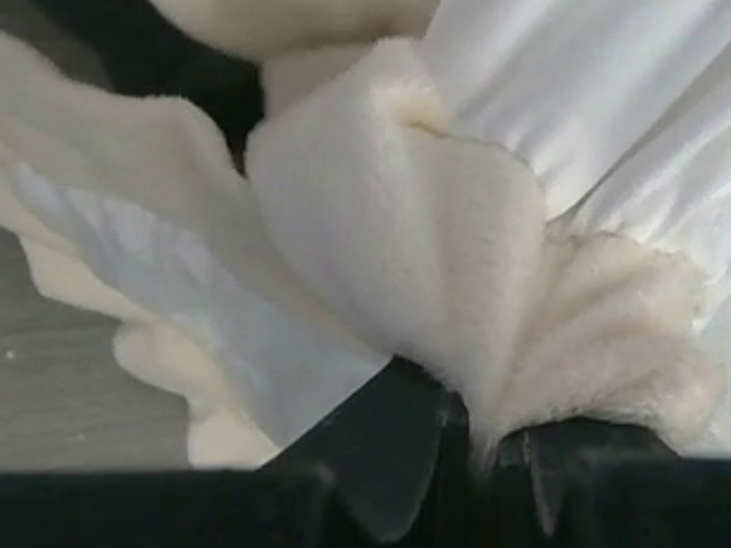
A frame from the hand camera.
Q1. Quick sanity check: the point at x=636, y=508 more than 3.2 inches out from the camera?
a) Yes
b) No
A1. b) No

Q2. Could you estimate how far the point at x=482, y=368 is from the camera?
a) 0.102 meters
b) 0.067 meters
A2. a) 0.102 meters

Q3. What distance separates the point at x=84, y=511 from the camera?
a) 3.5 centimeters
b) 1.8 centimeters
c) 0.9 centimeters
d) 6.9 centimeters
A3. a) 3.5 centimeters

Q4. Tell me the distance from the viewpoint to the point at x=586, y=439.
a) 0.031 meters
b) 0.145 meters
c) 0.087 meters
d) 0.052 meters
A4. c) 0.087 meters

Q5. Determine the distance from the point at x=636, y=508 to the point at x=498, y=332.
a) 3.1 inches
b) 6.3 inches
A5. a) 3.1 inches

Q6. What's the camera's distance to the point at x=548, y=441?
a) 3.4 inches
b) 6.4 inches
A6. a) 3.4 inches

